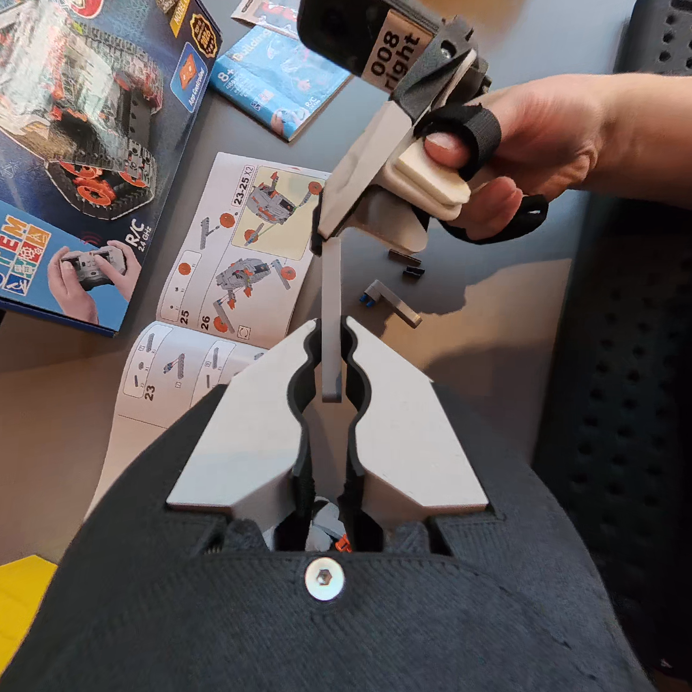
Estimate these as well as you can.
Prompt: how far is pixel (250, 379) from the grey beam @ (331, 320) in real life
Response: Straight line: 4.7 cm.

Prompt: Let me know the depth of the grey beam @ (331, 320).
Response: Maybe 13.2 cm.

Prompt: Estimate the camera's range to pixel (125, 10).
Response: It's about 25.0 cm away.

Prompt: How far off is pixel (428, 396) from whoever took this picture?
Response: Around 9.1 cm.

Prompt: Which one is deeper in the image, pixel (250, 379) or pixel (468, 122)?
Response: It would be pixel (468, 122).

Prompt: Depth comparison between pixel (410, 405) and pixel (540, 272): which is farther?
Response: Pixel (540, 272) is deeper.

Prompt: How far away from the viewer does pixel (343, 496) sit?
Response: Approximately 26.5 cm.

